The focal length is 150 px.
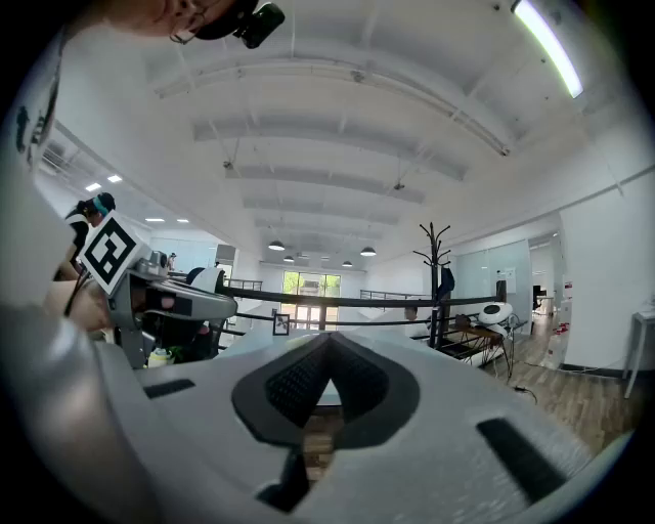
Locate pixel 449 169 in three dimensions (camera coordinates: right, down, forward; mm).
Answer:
(2623, -1908, 2601)

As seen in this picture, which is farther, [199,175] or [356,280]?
[356,280]

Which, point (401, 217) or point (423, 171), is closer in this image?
point (423, 171)

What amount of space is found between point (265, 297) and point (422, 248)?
14.321 ft

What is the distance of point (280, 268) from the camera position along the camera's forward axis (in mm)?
7513

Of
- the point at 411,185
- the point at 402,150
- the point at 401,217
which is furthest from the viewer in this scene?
the point at 401,217

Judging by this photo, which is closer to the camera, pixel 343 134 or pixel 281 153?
pixel 343 134

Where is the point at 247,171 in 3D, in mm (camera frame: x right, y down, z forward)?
(-2142, -2194, 3400)

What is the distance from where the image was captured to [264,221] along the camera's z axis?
5783mm

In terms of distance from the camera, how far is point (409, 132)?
2073 millimetres

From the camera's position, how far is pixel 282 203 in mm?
4804

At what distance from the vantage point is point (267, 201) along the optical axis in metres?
4.689

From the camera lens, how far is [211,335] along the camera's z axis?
0.842m

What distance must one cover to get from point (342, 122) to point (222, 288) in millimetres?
2864

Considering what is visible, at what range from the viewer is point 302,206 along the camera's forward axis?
4.876 metres

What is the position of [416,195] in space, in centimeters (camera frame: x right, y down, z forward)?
(247.9, -174.3, 394.3)

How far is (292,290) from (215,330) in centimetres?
667.2

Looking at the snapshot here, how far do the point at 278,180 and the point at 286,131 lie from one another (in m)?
1.649

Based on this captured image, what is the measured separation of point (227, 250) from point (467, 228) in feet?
24.304

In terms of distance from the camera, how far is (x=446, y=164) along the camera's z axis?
2.526 m

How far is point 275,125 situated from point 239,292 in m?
2.750

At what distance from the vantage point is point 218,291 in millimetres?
980

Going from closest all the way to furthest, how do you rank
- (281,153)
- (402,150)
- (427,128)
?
(427,128)
(402,150)
(281,153)
